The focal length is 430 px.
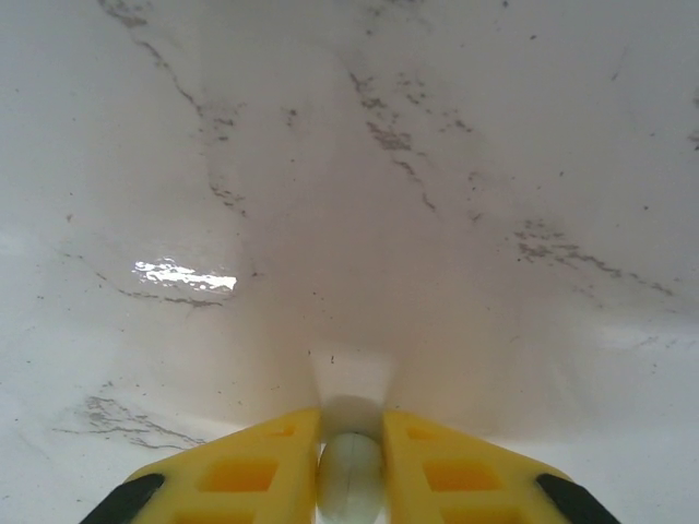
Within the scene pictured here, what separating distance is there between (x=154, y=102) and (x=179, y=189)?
0.01 meters

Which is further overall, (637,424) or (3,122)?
(637,424)

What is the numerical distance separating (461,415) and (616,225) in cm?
4.7

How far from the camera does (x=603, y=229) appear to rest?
70 mm

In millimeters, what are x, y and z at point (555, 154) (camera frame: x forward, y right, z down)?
(65, 31, -17)

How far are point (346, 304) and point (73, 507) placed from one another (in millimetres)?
97

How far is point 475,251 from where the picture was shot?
0.07 metres

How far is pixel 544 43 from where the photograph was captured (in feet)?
0.19

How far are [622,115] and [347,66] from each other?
0.131 ft

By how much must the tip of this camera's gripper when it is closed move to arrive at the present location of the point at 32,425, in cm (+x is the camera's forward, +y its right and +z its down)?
(0.5, -7.3, 0.1)

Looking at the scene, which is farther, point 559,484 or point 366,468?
point 366,468

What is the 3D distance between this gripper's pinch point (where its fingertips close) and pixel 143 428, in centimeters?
4.7

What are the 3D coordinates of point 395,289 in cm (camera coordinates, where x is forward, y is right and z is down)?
(7.7, 0.8, 0.4)

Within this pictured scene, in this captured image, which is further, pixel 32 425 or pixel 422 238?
pixel 32 425

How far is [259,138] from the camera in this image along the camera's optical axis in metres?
0.07

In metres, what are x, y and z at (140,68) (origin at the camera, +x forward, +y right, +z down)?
(0.062, -0.030, -0.029)

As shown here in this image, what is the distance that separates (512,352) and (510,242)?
0.076 feet

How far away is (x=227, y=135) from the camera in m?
0.07

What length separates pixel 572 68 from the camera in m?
0.06

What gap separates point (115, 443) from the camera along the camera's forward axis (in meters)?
0.10

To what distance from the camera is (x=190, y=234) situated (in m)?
0.07

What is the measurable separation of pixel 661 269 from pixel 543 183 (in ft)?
0.09

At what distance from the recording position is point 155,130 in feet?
0.22

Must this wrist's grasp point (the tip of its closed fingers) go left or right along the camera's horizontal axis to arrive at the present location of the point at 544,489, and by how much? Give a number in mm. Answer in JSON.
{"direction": "right", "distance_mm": 27}
